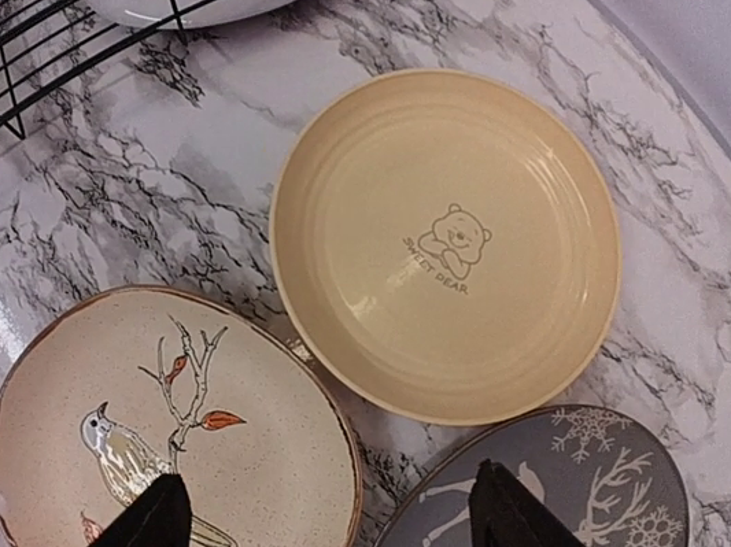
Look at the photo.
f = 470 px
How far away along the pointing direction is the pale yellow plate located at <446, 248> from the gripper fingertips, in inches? The approach depth from the fingertips to the pale yellow plate located at <446, 248> is about 6.7 inches.
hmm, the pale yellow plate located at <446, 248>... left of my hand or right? With respect to the fingers, the pale yellow plate located at <446, 248> is located on the right.
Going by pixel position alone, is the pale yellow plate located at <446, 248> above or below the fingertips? The pale yellow plate located at <446, 248> appears above the fingertips in the 2D image.
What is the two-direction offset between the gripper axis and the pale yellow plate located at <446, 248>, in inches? In gripper coordinates, pointing the fingers straight at the pale yellow plate located at <446, 248> calls for a shift of 2.7 inches right and 0.9 inches down.
